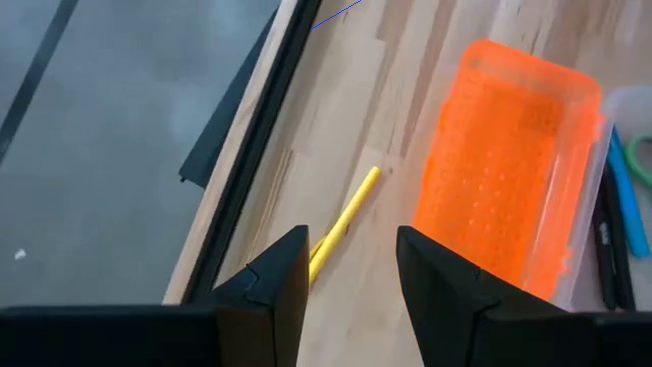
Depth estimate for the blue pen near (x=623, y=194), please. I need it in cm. 30.4cm from the camera.
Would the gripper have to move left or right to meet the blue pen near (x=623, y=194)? My answer: right.
